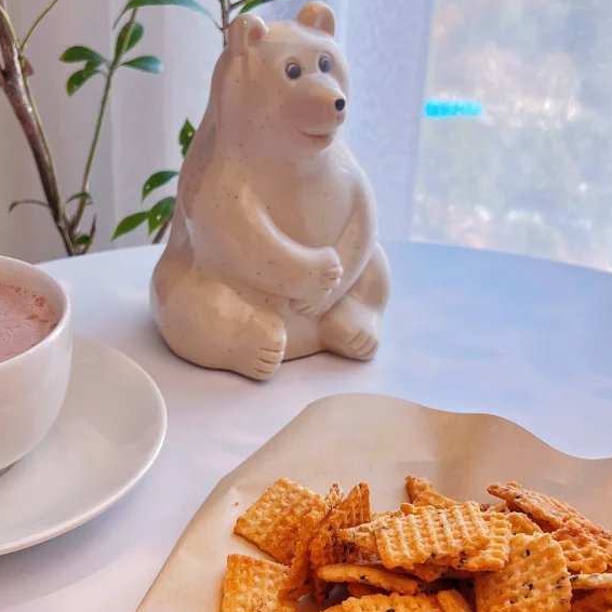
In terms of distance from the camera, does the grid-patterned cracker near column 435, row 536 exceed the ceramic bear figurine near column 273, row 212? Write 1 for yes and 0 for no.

0

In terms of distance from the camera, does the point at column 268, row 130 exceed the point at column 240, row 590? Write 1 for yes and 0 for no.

1

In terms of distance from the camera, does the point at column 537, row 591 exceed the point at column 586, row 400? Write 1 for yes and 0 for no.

0

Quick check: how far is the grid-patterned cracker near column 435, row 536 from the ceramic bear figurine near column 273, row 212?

19.4 cm.

